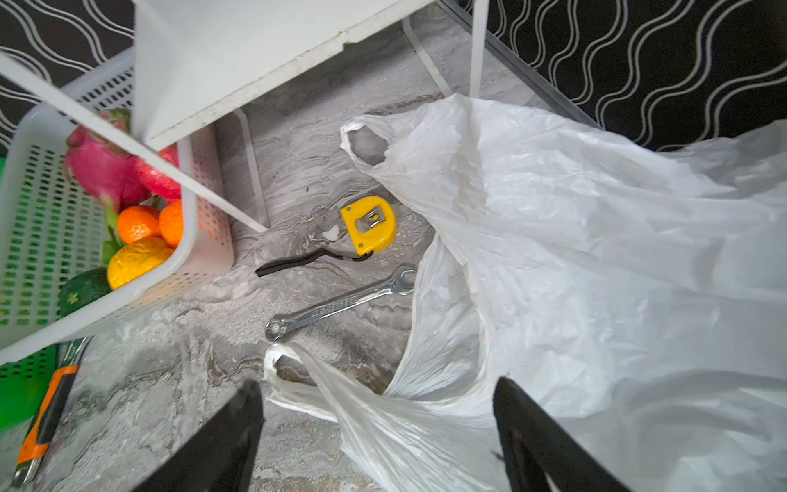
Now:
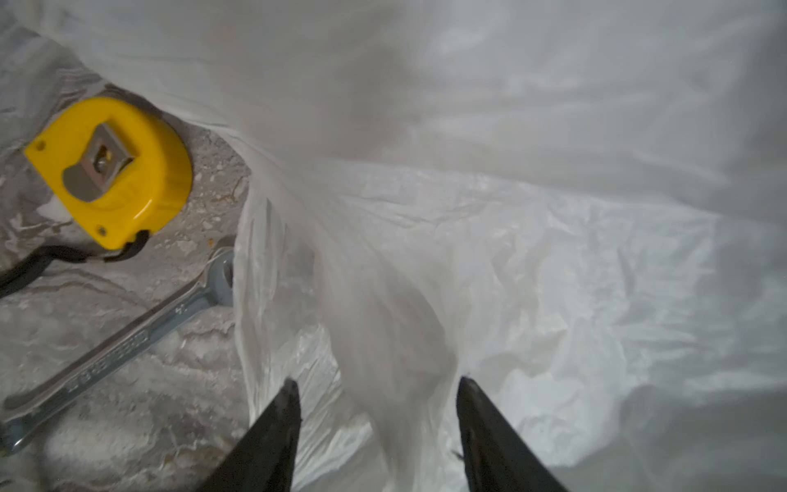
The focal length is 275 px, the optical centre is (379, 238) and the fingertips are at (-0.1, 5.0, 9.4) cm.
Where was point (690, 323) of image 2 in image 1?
[643, 341]
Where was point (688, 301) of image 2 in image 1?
[641, 328]
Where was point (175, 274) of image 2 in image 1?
[375, 274]
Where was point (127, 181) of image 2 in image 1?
[378, 228]
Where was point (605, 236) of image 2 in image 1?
[600, 294]
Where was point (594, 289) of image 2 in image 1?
[594, 319]
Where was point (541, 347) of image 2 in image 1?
[565, 342]
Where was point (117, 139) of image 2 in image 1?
[380, 212]
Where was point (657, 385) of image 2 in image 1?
[630, 376]
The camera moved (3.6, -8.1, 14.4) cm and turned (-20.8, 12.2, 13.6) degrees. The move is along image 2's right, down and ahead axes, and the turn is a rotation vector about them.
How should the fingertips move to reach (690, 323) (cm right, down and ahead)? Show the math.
In image 1: (643, 341)
Lens distortion: small
Corrected for the turn = (643, 341) rotated by (20.8, -12.2, -13.6) degrees = (546, 183)
Shift in x = 546 - 690 = -144 px
Pixels from centre = 546 - 379 = 167 px
Depth = (focal length * move right - pixels from centre * move ahead) / shift = (275 * 3.6 - 167 * 14.4) / (-144) = (990 - 2404.8) / (-144) = -1414.8 / (-144) = 9.8 cm
Right of the camera: about 11.1 cm
Down from the camera: about 2.8 cm
Offset = (right, down, depth) - fingertips = (11.1, 2.8, 9.8) - (-0.1, 5.0, 9.4) = (11.2, -2.2, 0.4) cm
Between the fingers? no
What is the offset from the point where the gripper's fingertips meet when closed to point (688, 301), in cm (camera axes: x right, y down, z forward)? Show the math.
In image 1: (641, 328)
Lens distortion: small
Corrected for the turn = (641, 328) rotated by (20.8, -12.2, -13.6) degrees = (545, 173)
Shift in x = 545 - 688 = -143 px
Pixels from centre = 545 - 379 = 166 px
Depth = (focal length * move right - pixels from centre * move ahead) / shift = (275 * 3.6 - 166 * 14.4) / (-143) = (990 - 2390.4) / (-143) = -1400.4 / (-143) = 9.8 cm
Right of the camera = (x - centre x) * depth / focal length = (688 - 379) * 9.8 / 275 = 11.0 cm
Down from the camera = (y - centre y) * depth / focal length = (301 - 238) * 9.8 / 275 = 2.2 cm
Offset = (right, down, depth) - fingertips = (11.0, 2.2, 9.8) - (-0.1, 5.0, 9.4) = (11.1, -2.8, 0.4) cm
Between the fingers? no
